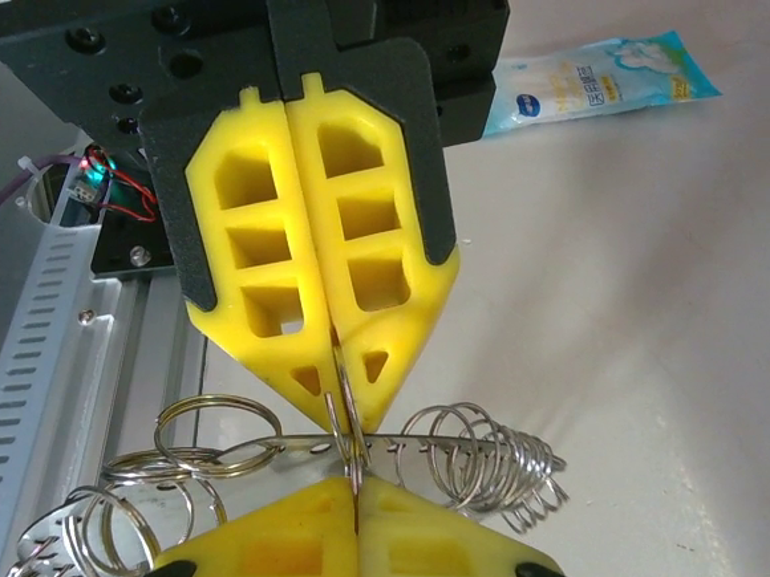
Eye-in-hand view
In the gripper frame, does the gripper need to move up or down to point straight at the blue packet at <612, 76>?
It's up in the gripper's frame.
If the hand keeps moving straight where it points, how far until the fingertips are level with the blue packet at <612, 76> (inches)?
13.9 inches from the fingertips.
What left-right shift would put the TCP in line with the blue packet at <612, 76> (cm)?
Around 18.9 centimetres to the right.
